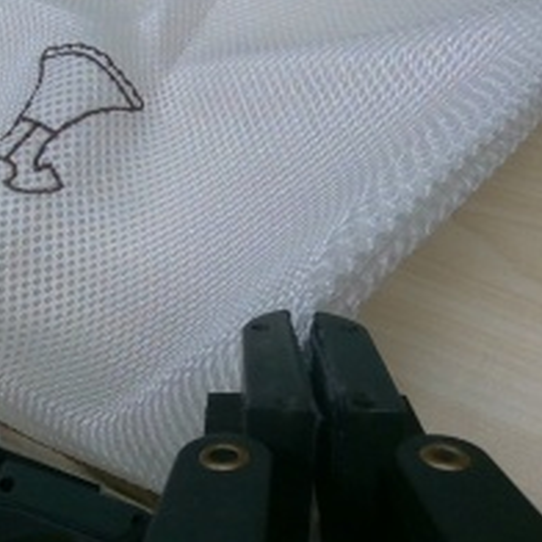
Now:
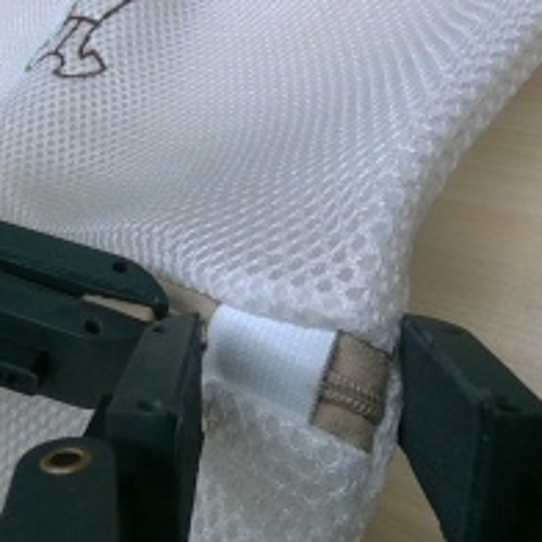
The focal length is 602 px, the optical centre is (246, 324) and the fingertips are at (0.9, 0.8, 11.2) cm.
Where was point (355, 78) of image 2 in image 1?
[310, 214]
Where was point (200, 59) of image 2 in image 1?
[161, 186]
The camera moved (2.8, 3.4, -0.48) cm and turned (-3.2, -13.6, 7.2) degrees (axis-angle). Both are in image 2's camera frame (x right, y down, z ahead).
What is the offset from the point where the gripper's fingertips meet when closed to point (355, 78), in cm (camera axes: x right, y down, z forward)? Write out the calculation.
In image 1: (310, 214)
Lens distortion: small
Without the rotation = (310, 214) rotated by (3.2, 13.6, -7.2) degrees = (445, 155)
Disparity in x = 445 - 355 = 90 px
Pixels from centre = 445 - 246 = 199 px
Depth = (focal length · move right - pixels from centre · move ahead) / disparity = (602 · 2.8 - 199 · (-0.48)) / 90 = (1685.6 - (-95.52)) / 90 = 1781.12 / 90 = 19.8 cm
Right of the camera = (x - centre x) · depth / focal length = (355 - 246) · 19.8 / 602 = 3.6 cm
Down from the camera = (y - centre y) · depth / focal length = (78 - 324) · 19.8 / 602 = -8.1 cm
Offset = (right, down, depth) - fingertips = (3.6, -8.1, 19.8) - (0.9, 0.8, 11.2) = (2.7, -8.9, 8.6) cm
Between the fingers? no
